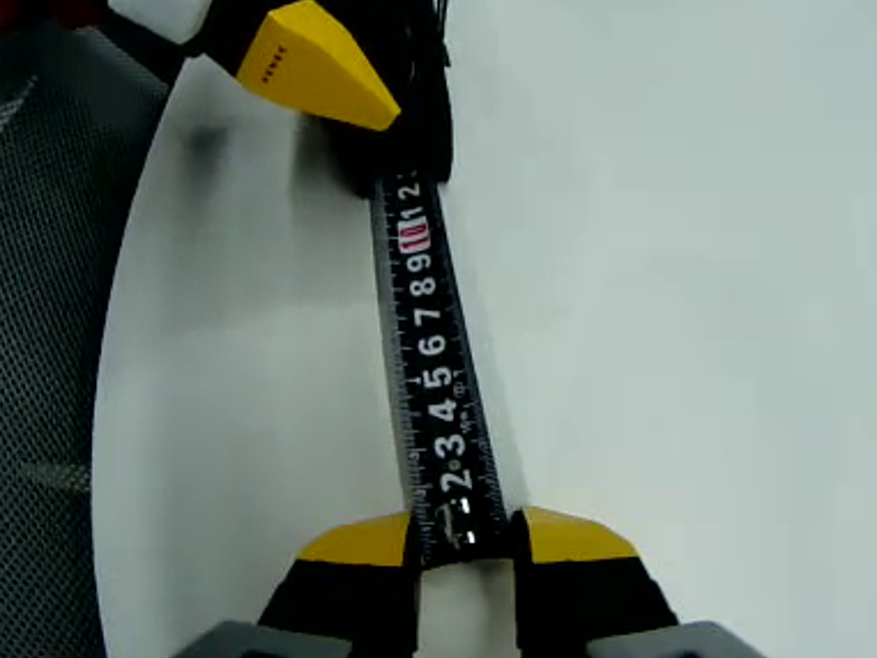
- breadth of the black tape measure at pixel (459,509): 2.3 cm
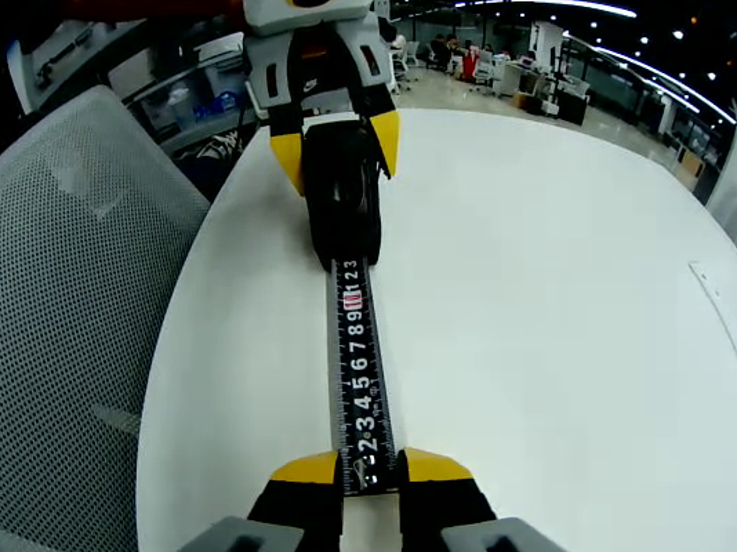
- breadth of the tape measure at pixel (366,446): 2.4 cm
